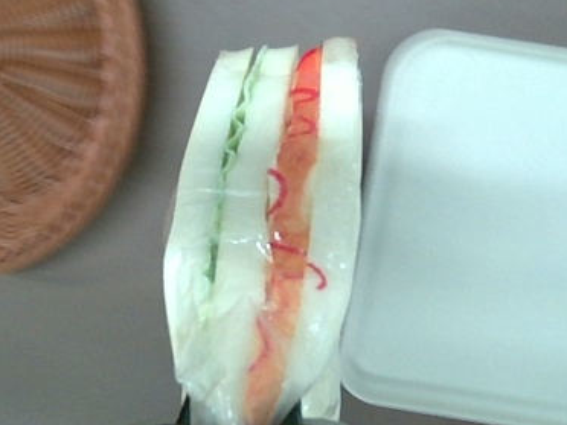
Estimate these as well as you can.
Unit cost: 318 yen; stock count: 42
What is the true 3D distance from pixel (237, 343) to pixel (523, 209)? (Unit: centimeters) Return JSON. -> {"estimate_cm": 31}
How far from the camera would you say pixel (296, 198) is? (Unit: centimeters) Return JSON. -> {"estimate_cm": 14}
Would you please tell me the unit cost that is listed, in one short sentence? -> The unit cost is 318 yen.
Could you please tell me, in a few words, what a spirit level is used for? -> Checking that a surface is level
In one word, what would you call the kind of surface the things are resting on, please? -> Tabletop
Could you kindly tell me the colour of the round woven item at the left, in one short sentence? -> The round woven item is brown.
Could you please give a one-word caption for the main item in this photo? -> Sandwich
